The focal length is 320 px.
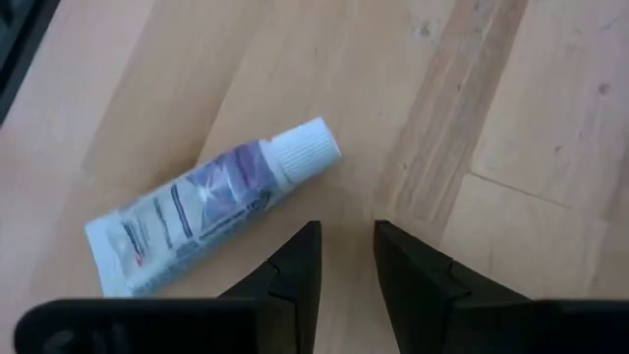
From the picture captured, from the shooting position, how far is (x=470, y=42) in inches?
4.50

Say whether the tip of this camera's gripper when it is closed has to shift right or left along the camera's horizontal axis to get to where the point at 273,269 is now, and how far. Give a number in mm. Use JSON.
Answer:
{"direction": "left", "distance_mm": 20}

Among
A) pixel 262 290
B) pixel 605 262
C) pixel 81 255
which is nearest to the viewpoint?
pixel 262 290

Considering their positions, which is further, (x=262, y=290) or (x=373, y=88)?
(x=373, y=88)

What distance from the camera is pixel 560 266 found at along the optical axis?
0.102 meters

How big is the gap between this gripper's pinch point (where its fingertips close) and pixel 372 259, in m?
0.013

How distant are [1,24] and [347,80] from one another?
0.505 ft

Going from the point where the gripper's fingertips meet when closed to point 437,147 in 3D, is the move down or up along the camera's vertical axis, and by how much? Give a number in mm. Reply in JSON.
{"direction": "up", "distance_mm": 30}

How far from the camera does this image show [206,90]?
12.7cm

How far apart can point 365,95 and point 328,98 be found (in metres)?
0.014

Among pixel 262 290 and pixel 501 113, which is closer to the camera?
pixel 262 290

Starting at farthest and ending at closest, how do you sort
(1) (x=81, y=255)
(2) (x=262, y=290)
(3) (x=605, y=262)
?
(1) (x=81, y=255) → (3) (x=605, y=262) → (2) (x=262, y=290)

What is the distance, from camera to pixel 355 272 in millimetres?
111

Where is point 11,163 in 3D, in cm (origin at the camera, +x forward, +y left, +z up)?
(13.6, 13.1, 0.6)

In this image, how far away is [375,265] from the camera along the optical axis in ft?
0.361

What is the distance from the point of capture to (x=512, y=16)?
0.371 feet

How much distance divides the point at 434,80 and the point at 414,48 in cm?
1.4

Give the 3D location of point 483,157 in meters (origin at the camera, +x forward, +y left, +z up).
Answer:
(0.109, -0.058, 0.007)

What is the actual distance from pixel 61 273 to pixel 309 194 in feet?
0.348

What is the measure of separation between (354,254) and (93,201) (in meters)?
0.107

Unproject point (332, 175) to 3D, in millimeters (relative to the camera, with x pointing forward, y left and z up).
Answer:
(116, -6, 1)

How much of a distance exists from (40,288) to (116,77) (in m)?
0.092

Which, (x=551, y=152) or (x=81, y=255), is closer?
(x=551, y=152)

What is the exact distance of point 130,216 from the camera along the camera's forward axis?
0.103 meters

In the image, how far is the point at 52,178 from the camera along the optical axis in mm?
132

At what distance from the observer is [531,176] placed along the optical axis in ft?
0.348

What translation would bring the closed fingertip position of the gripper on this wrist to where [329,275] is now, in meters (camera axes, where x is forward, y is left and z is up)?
(0.003, 0.006, -0.016)
